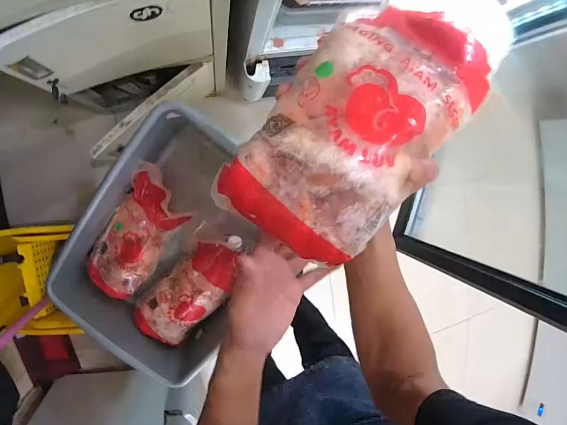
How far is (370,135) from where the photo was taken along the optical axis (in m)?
0.229

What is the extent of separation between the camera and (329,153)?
229 millimetres

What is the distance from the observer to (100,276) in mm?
628

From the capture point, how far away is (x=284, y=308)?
34.0cm

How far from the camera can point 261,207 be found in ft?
0.800

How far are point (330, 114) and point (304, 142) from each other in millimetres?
28

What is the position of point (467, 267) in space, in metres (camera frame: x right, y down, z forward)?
(0.321, 0.097, 0.558)

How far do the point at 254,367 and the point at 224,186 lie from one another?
174 millimetres

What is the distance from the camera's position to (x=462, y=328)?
126.4cm

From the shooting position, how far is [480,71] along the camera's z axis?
0.258 meters

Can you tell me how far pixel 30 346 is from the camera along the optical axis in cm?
91.7

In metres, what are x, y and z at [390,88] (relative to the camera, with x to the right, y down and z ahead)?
(0.076, -0.087, 0.233)

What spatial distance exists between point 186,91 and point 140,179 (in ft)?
0.812

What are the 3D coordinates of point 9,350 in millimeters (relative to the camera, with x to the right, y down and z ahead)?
(-825, 421, 775)

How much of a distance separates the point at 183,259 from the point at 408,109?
0.547 meters

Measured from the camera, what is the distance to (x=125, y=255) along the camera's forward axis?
616 mm

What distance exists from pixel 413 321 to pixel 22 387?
105.5cm
